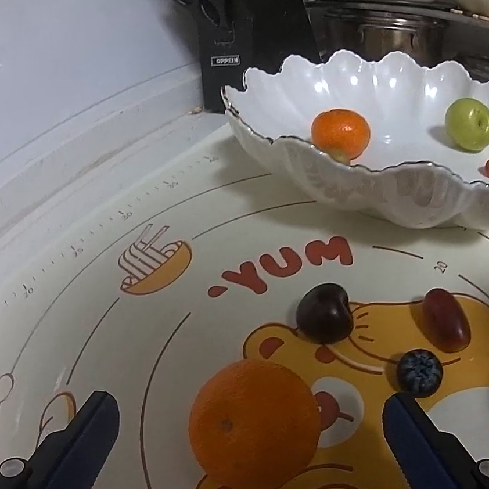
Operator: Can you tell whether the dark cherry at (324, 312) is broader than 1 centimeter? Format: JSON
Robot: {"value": true}
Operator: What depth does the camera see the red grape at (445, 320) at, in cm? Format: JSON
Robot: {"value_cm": 14.8}
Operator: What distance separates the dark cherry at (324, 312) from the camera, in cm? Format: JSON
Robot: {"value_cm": 15.6}
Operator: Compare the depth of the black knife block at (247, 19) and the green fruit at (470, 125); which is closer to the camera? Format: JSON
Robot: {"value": "green fruit"}
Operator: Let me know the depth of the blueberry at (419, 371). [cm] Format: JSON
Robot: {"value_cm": 13.6}
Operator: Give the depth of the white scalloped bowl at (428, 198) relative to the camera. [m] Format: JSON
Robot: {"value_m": 0.149}
